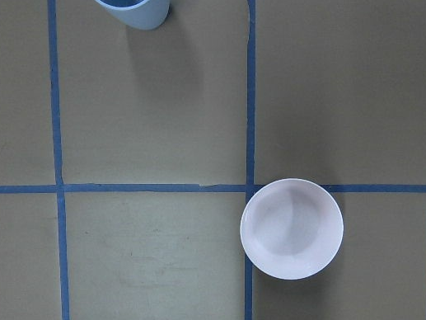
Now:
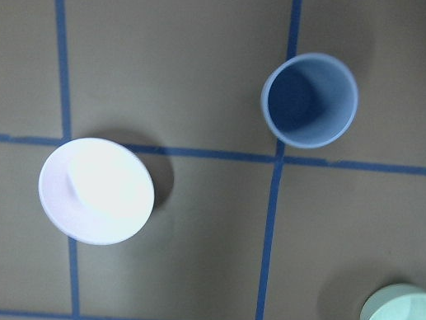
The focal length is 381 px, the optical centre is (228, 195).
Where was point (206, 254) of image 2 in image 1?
out of view
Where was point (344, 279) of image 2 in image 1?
out of view
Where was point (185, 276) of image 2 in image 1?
out of view
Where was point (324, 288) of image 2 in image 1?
out of view
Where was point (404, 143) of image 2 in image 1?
out of view
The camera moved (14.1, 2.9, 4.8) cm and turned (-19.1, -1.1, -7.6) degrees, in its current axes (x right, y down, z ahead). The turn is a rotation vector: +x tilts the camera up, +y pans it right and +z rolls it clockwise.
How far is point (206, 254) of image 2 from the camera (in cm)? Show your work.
Same point in image 1: out of view, so can't triangulate
Depth ≈ 51.4 cm
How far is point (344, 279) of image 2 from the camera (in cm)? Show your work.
Same point in image 1: out of view, so can't triangulate
Depth ≈ 52.6 cm
